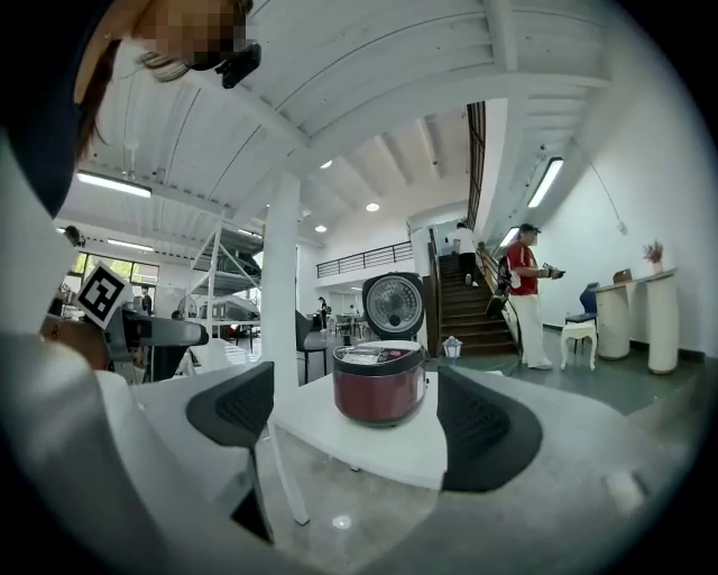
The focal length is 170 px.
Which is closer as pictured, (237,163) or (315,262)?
(237,163)

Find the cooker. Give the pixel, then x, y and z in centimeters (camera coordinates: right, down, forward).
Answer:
[378,384], at (4.9, 22.0, 33.1)

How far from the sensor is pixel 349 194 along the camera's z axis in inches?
259.11

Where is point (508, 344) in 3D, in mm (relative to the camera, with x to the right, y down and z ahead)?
(2240, 905, 1903)

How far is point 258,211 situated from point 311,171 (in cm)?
115.9

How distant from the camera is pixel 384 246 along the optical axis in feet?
22.511

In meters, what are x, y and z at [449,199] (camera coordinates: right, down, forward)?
(3.625, -3.231, 5.712)

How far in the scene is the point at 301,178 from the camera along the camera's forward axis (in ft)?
5.748

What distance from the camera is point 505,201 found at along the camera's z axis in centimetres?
213.7

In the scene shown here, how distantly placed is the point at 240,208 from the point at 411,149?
5529 mm

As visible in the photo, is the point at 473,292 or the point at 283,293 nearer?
the point at 283,293

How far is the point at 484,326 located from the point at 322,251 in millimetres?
7230

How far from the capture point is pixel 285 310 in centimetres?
145.3

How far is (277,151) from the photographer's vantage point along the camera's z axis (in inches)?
60.59

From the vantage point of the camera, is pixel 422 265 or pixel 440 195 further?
pixel 440 195

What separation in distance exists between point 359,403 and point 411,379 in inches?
5.21

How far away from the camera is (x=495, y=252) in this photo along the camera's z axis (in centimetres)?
397.2

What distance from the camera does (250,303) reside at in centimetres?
147.3
